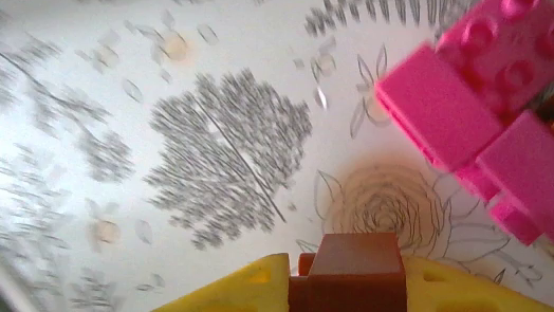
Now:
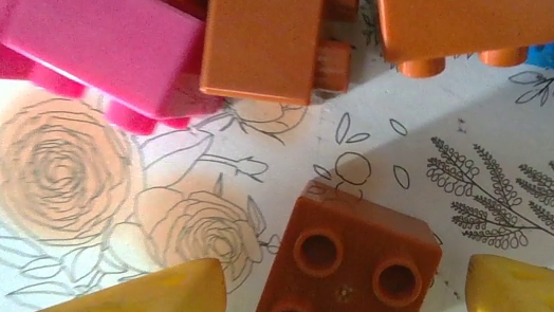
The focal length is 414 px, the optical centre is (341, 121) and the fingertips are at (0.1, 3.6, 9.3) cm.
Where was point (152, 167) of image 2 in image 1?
[455, 244]
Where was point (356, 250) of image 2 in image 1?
out of view
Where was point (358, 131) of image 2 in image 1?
out of view
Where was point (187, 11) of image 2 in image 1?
out of view
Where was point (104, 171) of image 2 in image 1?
[417, 233]
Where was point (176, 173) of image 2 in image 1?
[471, 255]
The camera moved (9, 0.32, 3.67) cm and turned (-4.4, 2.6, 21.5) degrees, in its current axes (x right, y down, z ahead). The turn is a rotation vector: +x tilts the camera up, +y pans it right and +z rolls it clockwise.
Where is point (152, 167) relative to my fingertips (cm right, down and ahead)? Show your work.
Match in image 1: (455, 244)
Lens distortion: small
Without the rotation = (455, 244) rotated by (4.4, -2.6, -21.5) degrees = (464, 164)
Parallax in x = 464 − 152 = 312 px
Pixels from centre = 464 − 341 = 123 px
Depth = (focal length × move right − pixels from centre × move ahead) / parallax = (414 × 9 − 123 × 3.67) / 312 = (3726 − 451.41) / 312 = 3274.59 / 312 = 10.5 cm
Right of the camera = (x − centre x) × depth / focal length = (152 − 341) × 10.5 / 414 = -4.8 cm
Down from the camera = (y − centre y) × depth / focal length = (167 − 121) × 10.5 / 414 = 1.2 cm
Offset = (right, down, depth) − fingertips = (-4.8, 1.2, 10.5) − (0.1, 3.6, 9.3) = (-4.9, -2.4, 1.2) cm
If I closed now, would that point be between the fingertips? no
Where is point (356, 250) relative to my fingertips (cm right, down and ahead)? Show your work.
Match in image 1: out of view, so can't triangulate
Estimated depth ≈ 8.2 cm
Right of the camera = (x − centre x) × depth / focal length = (356 − 341) × 8.2 / 414 = 0.3 cm
Down from the camera = (y − centre y) × depth / focal length = (250 − 121) × 8.2 / 414 = 2.6 cm
Offset = (right, down, depth) − fingertips = (0.3, 2.6, 8.2) − (0.1, 3.6, 9.3) = (0.2, -1.0, -1.1) cm
If I closed now, would that point be between the fingertips? maybe
